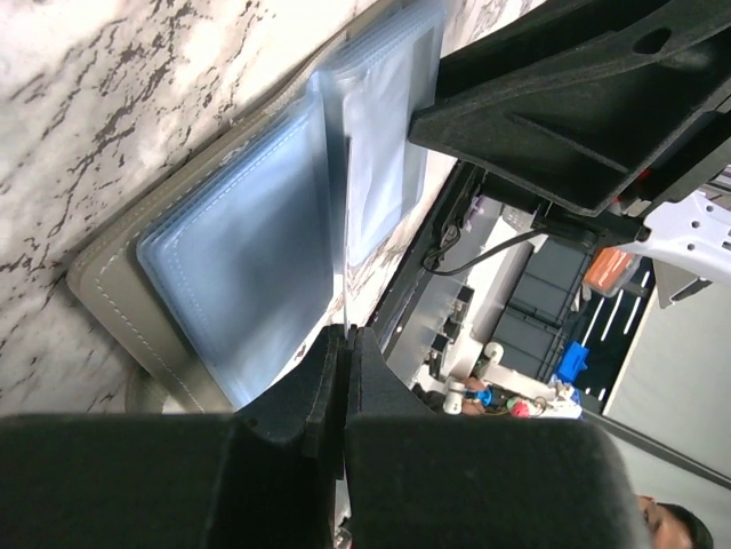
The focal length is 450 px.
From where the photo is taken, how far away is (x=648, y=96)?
5.76 inches

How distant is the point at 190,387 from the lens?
0.414ft

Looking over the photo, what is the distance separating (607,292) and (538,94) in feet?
8.389

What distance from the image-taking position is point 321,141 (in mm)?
131

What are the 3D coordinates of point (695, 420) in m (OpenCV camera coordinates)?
(1.836, 0.790, 2.494)

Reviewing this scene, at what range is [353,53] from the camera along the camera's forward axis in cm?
13.2

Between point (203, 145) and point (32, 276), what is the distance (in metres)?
0.044

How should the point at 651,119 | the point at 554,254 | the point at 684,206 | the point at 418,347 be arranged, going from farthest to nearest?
the point at 554,254 > the point at 418,347 > the point at 684,206 > the point at 651,119

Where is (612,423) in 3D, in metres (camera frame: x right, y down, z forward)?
(1.401, 0.826, 2.554)

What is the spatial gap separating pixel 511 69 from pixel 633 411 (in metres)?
2.912

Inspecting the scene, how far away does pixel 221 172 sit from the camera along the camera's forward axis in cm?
10.1

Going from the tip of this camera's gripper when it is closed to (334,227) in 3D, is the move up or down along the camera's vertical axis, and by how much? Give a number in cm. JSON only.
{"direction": "up", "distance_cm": 3.8}

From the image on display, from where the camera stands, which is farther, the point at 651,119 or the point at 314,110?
the point at 651,119

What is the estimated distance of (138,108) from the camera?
3.27 inches

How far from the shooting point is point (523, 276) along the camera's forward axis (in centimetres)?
243.0

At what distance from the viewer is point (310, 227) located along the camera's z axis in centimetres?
14.6

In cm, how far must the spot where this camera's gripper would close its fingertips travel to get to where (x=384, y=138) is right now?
6.9

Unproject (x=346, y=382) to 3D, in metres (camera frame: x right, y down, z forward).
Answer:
(-0.005, 0.023, 0.100)

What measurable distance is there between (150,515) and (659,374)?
121.81 inches

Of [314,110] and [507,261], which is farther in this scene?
[507,261]

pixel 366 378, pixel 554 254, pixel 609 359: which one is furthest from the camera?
pixel 609 359

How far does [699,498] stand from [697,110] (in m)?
3.128

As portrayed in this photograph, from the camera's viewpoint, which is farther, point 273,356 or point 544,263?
point 544,263

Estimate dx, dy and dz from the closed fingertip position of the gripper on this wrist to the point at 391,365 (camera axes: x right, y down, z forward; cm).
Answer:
(3.1, 7.8, 36.0)

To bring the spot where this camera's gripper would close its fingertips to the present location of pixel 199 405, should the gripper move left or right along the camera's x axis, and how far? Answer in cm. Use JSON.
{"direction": "left", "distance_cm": 4.5}

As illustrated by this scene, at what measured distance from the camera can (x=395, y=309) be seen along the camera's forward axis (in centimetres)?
40.2

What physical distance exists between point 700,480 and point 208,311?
10.455 feet
